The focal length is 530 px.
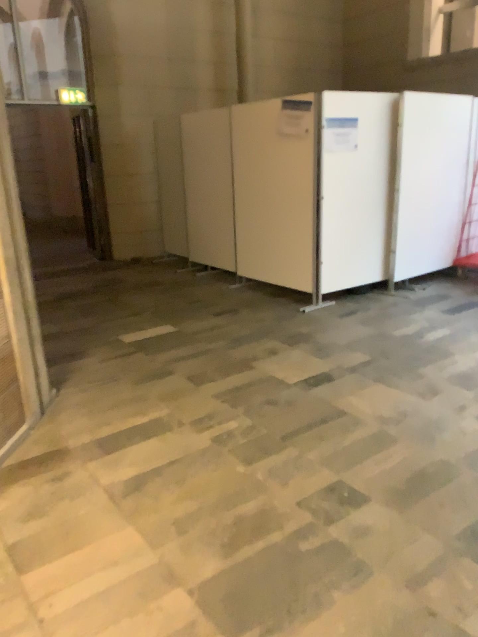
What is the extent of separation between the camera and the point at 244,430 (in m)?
2.89

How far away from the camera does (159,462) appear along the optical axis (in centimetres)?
260

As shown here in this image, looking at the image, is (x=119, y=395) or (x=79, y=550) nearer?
(x=79, y=550)

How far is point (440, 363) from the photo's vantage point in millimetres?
3633

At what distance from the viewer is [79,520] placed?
87.0 inches

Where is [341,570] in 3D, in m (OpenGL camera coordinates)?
(0.37, -0.93, -1.88)

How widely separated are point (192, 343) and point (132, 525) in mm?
2169

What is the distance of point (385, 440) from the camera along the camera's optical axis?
271cm

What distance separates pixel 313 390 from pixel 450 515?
128 cm

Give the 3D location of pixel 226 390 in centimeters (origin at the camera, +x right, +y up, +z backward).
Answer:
(-7, -51, -339)

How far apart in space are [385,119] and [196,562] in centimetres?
438

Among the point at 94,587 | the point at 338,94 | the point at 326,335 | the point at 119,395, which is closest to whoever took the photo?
the point at 94,587

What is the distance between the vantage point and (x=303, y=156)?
483 cm

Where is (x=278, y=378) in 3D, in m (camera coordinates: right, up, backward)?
(0.28, -0.45, -3.54)

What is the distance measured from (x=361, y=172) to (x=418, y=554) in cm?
380

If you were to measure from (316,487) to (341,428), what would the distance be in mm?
564

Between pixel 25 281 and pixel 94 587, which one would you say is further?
pixel 25 281

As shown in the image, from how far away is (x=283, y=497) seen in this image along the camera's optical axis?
7.55 feet

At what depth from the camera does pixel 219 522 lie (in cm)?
216

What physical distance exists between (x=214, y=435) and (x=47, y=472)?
2.81 feet

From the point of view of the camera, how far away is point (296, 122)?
4789 mm

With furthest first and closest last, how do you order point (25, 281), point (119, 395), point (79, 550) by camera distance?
1. point (119, 395)
2. point (25, 281)
3. point (79, 550)
